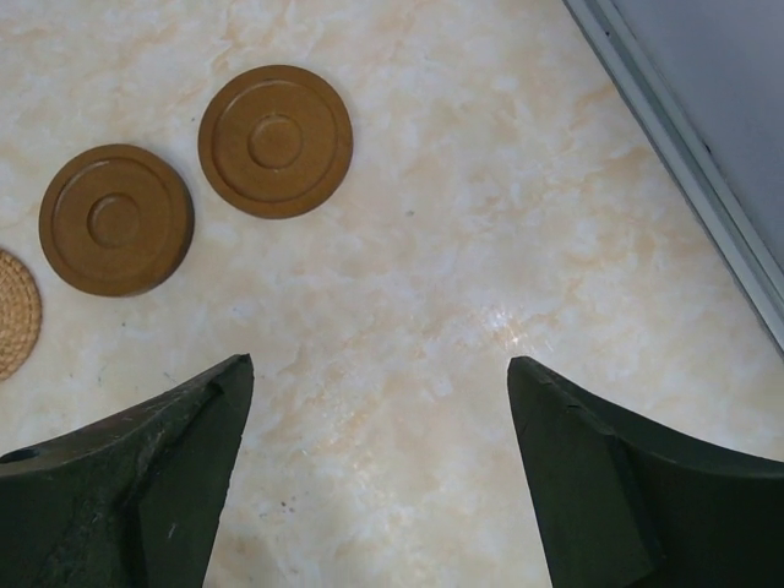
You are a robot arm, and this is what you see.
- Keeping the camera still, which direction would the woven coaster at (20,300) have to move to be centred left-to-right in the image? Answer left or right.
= right
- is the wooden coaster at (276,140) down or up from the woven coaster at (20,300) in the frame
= up
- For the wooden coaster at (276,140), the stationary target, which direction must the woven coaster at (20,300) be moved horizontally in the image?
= right
